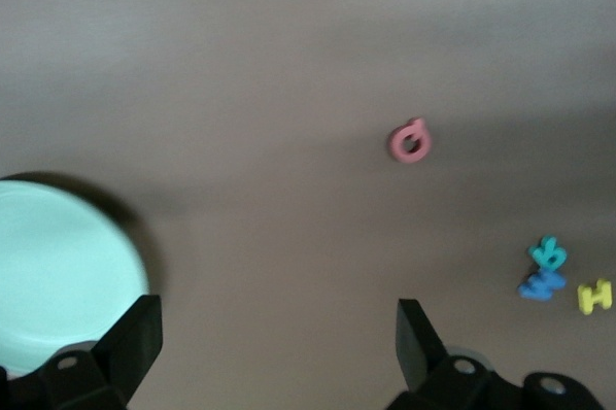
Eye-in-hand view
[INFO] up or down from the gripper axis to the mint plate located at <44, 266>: down
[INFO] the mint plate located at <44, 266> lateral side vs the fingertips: left
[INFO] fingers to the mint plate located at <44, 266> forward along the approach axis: 197 mm
